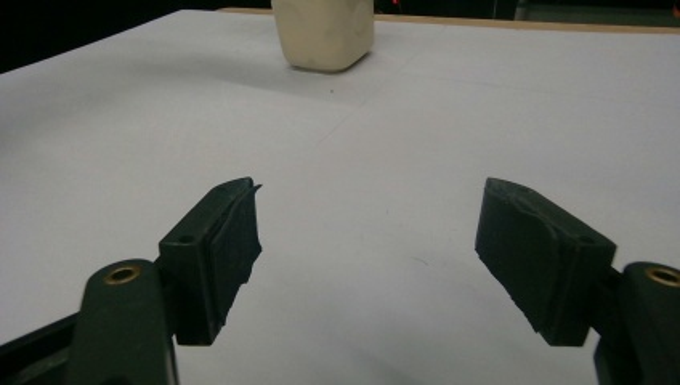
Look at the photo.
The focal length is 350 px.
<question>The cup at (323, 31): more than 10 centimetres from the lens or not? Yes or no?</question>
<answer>Yes</answer>
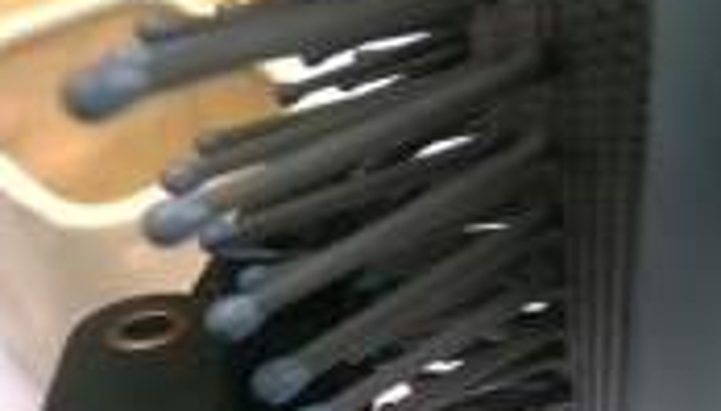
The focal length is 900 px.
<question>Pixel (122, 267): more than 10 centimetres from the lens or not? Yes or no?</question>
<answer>Yes</answer>
